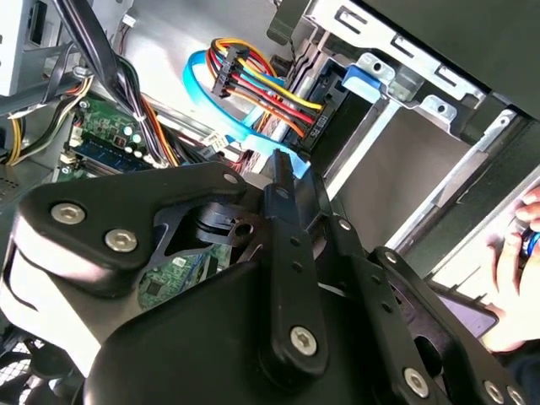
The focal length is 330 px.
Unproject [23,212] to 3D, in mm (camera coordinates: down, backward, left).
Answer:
(2, -65, 49)

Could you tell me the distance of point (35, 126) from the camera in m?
0.309

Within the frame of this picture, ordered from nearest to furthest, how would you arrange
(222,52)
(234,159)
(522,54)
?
1. (522,54)
2. (222,52)
3. (234,159)

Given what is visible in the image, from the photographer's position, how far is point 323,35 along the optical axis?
182 millimetres

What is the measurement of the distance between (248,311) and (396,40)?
0.113 meters

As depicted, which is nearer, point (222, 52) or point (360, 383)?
point (360, 383)

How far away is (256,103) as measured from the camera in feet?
0.502

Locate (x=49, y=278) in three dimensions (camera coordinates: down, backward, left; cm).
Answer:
(1.5, -6.6, 4.4)

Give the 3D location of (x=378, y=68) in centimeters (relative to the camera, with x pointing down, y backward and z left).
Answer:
(-5.7, -14.2, -4.7)

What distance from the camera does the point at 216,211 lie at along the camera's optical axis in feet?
0.349

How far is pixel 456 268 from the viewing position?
396 millimetres

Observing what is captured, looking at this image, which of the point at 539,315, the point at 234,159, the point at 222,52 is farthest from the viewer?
the point at 539,315

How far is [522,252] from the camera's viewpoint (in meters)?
0.353

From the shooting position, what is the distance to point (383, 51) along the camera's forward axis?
0.139 metres

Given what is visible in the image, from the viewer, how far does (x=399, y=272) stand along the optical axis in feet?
0.367

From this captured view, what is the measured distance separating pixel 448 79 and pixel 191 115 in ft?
0.759

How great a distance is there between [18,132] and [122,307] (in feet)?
0.948

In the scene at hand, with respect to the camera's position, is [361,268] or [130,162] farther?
[130,162]

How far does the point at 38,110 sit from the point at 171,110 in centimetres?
12.2

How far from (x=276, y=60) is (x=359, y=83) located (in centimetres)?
14.1

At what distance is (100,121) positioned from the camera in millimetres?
300

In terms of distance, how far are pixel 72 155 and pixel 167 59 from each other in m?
0.122

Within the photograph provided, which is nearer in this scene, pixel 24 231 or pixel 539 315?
pixel 24 231
